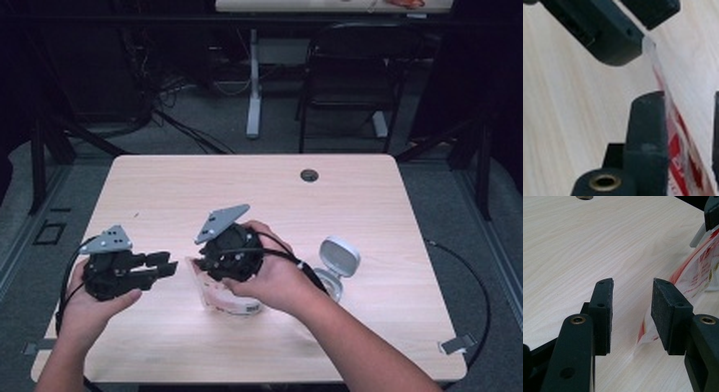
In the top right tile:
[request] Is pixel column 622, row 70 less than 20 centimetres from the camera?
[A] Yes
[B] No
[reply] B
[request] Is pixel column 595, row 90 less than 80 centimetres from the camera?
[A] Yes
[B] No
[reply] A
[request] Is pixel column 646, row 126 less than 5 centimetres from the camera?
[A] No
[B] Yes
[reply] A
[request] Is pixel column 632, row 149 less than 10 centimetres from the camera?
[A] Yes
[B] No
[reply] A
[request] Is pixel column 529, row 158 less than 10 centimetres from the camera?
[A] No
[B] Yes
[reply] A
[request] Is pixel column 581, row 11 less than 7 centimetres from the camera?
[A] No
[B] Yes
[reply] A
